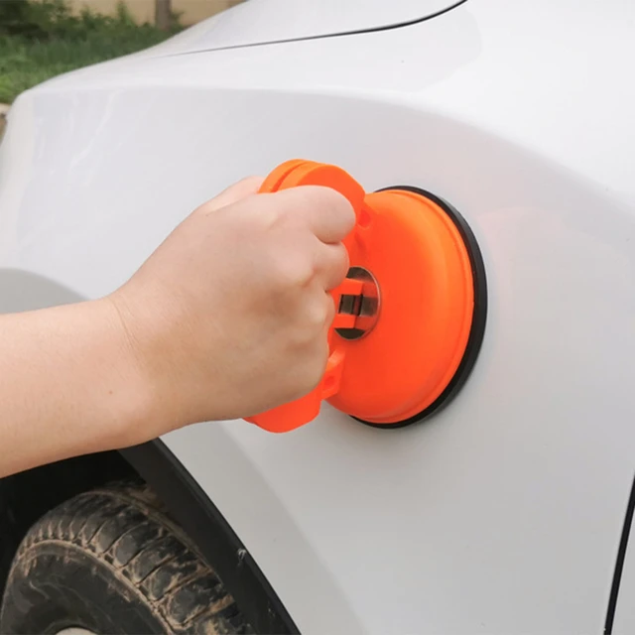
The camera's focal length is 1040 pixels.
the orange suction cup dent puller depth value: 51.0 centimetres
the orange suction cup dent puller actual length: 11.7 centimetres
